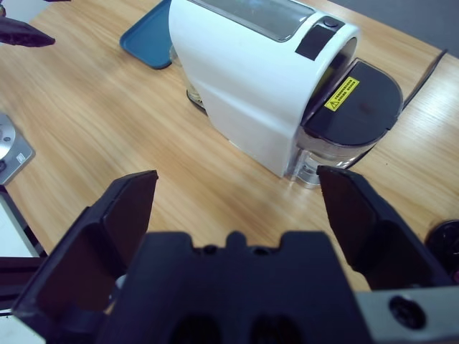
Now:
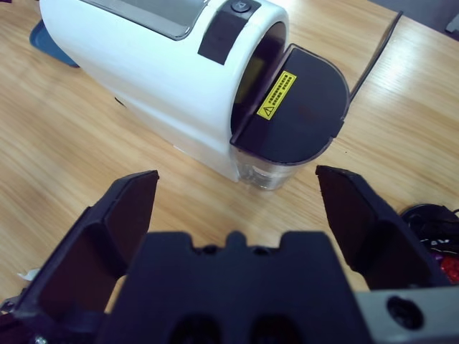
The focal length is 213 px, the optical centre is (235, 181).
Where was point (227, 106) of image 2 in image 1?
[308, 93]
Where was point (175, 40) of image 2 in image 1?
[278, 42]
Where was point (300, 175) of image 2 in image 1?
hidden
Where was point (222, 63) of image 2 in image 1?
[313, 59]
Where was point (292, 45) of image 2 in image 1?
[357, 59]
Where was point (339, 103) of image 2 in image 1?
[394, 105]
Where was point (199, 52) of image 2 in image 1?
[296, 51]
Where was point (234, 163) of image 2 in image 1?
[290, 152]
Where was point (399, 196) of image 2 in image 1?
[435, 210]
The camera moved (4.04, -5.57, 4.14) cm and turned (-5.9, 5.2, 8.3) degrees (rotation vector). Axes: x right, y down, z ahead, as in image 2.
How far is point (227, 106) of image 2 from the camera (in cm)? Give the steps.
Match in image 1: (308, 93)
Lens distortion: small
With the camera's turn undone = (308, 93) rotated by (5.9, -5.2, -8.3) degrees = (275, 60)
Shift in x = 275 − 227 = 48 px
Pixels from centre = 275 − 235 = 40 px
Depth = (focal length × move right − pixels from centre × move ahead) ÷ shift = (213 × 4.04 − 40 × 4.14) ÷ 48 = (860.52 − 165.6) ÷ 48 = 694.92 ÷ 48 = 14.5 cm
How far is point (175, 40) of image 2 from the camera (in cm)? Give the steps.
Match in image 1: (278, 42)
Lens distortion: small
With the camera's turn undone = (278, 42) rotated by (5.9, -5.2, -8.3) degrees = (237, 6)
Shift in x = 237 − 175 = 62 px
Pixels from centre = 237 − 235 = 2 px
Depth = (focal length × move right − pixels from centre × move ahead) ÷ shift = (213 × 4.04 − 2 × 4.14) ÷ 62 = (860.52 − 8.28) ÷ 62 = 852.24 ÷ 62 = 13.7 cm
